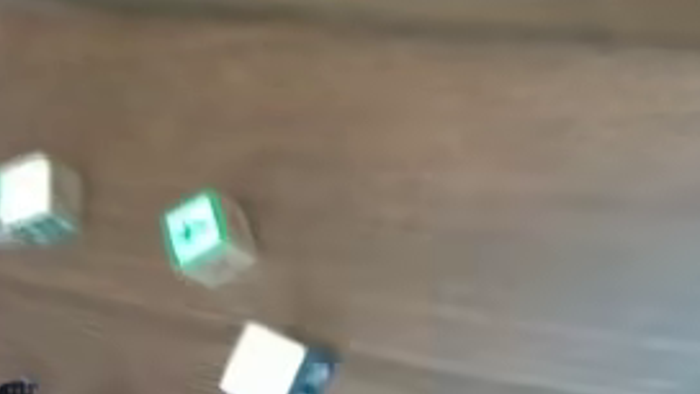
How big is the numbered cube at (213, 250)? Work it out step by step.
Physical size ≈ 4.5 cm
Endpoints: (187, 199), (229, 281)
Apparent size = √((229 − 187)² + (281 − 199)²) = 92 px
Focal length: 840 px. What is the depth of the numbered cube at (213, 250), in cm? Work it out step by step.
Distance from the camera = focal length × physical size ÷ apparent size = 840 × 4.5 ÷ 92 = 41.1 cm
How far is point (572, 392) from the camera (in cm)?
33.4
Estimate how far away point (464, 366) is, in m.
0.35
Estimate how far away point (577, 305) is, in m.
0.35
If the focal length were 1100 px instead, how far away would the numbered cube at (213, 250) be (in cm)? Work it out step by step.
Distance from the camera = focal length × physical size ÷ apparent size = 1100 × 4.5 ÷ 92 = 53.8 cm
